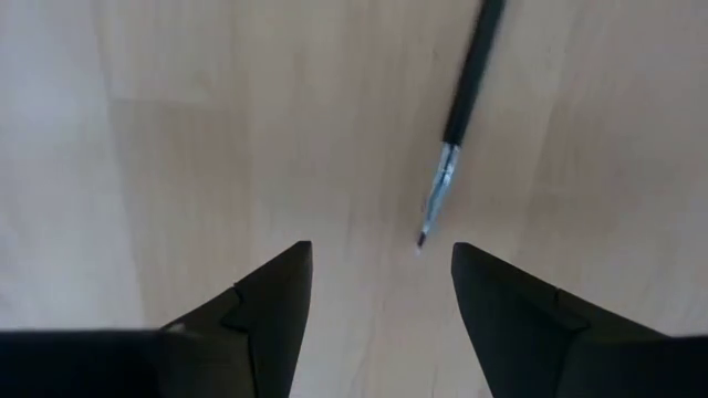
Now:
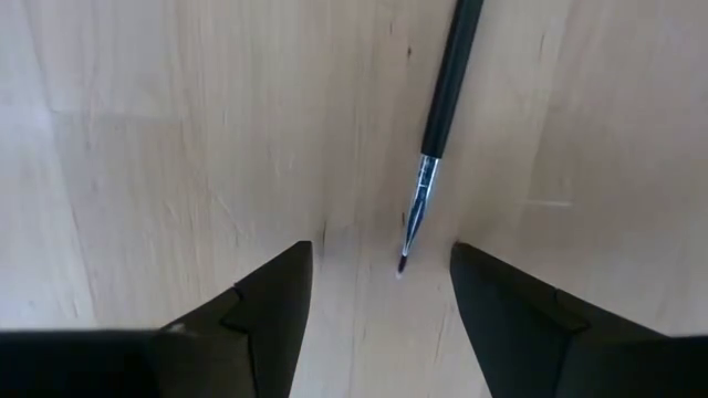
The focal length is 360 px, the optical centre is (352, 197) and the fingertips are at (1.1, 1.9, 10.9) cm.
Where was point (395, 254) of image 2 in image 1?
[415, 233]
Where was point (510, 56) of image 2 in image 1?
[522, 59]
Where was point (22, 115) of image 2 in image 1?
[86, 102]
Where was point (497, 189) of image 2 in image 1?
[507, 176]
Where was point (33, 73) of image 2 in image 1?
[99, 66]
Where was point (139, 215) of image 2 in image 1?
[185, 196]
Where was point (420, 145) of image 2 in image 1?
[442, 135]
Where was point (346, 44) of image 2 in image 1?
[380, 46]
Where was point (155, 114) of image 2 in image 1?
[205, 105]
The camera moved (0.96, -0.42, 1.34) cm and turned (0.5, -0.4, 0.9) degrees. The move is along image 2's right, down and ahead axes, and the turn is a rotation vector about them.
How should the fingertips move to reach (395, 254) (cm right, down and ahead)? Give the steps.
In image 1: (415, 233)
Lens distortion: small
Corrected for the turn = (415, 233) rotated by (-0.5, 0.4, -0.9) degrees = (418, 235)
Disparity in x = 418 - 395 = 23 px
Pixels from centre = 418 - 352 = 66 px
Depth = (focal length * move right - pixels from centre * move ahead) / disparity = (360 * 0.96 - 66 * 1.34) / 23 = (345.6 - 88.44) / 23 = 257.16 / 23 = 11.2 cm
Right of the camera = (x - centre x) * depth / focal length = (395 - 352) * 11.2 / 360 = 1.3 cm
Down from the camera = (y - centre y) * depth / focal length = (254 - 197) * 11.2 / 360 = 1.8 cm
Offset = (right, down, depth) - fingertips = (1.3, 1.8, 11.2) - (1.1, 1.9, 10.9) = (0.2, -0.1, 0.3) cm
Would the fingertips close on that exact spot? yes
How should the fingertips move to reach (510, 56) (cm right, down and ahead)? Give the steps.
In image 1: (522, 59)
Lens distortion: small, but the shift is too small to rely on once the turn is undone
Depth by eye: about 8.9 cm
Right of the camera = (x - centre x) * depth / focal length = (510 - 352) * 8.9 / 360 = 3.9 cm
Down from the camera = (y - centre y) * depth / focal length = (56 - 197) * 8.9 / 360 = -3.5 cm
Offset = (right, down, depth) - fingertips = (3.9, -3.5, 8.9) - (1.1, 1.9, 10.9) = (2.8, -5.4, -2.0) cm
Would the fingertips close on that exact spot? no
